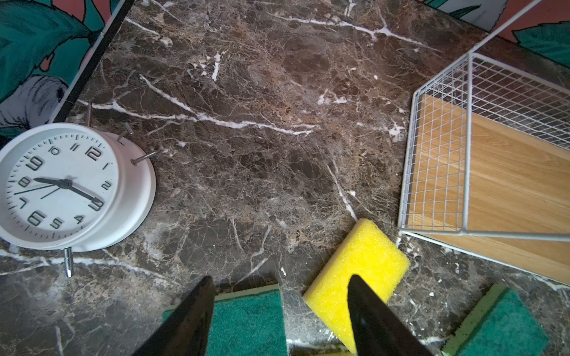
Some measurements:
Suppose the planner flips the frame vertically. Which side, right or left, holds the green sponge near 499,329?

Right.

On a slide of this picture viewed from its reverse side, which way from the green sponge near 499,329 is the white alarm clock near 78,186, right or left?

Right.

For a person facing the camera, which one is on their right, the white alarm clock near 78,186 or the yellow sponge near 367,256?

The white alarm clock.

